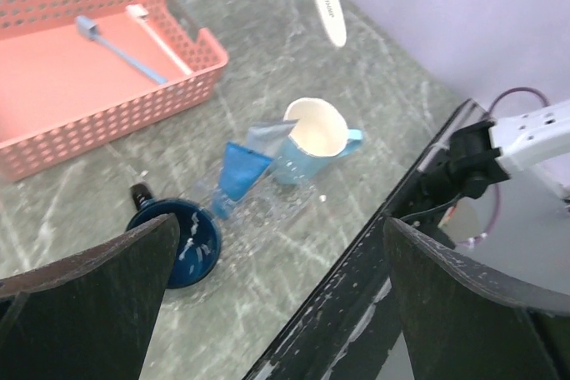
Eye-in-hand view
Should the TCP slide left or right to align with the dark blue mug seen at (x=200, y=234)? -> Left
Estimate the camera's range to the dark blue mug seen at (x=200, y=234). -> 38.2cm
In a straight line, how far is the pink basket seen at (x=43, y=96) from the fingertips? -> 44.4cm
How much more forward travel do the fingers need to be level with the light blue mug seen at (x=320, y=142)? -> 26.7cm
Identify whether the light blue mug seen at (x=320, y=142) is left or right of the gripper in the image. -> Right
